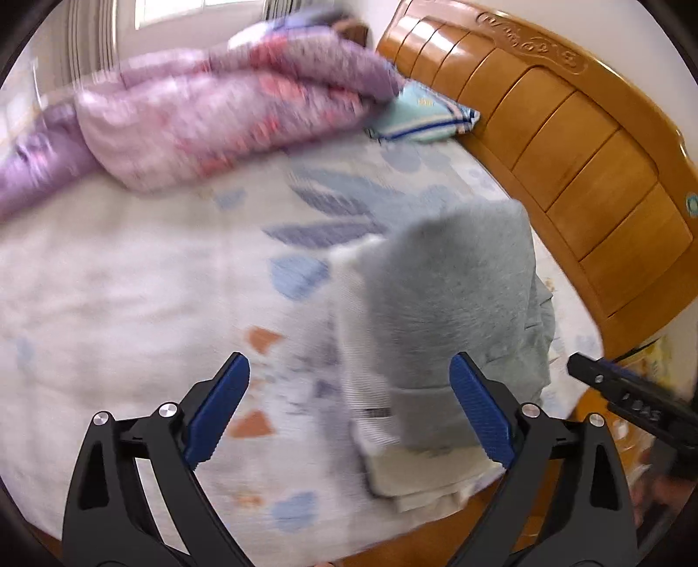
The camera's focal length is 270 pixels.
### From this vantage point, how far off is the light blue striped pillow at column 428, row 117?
The light blue striped pillow at column 428, row 117 sits 0.745 m from the camera.

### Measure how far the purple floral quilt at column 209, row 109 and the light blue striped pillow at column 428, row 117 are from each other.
The distance of the purple floral quilt at column 209, row 109 from the light blue striped pillow at column 428, row 117 is about 0.669 m.

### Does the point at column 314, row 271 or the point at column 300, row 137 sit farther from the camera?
For the point at column 314, row 271 versus the point at column 300, row 137, the deeper object is the point at column 300, row 137.

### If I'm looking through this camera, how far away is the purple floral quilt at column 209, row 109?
The estimated depth of the purple floral quilt at column 209, row 109 from the camera is 0.478 m.

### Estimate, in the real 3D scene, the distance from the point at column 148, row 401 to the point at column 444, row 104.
The actual distance between the point at column 148, row 401 and the point at column 444, row 104 is close to 1.132 m.

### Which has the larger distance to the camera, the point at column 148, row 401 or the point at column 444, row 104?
Of the point at column 148, row 401 and the point at column 444, row 104, the one sitting further away is the point at column 444, row 104.

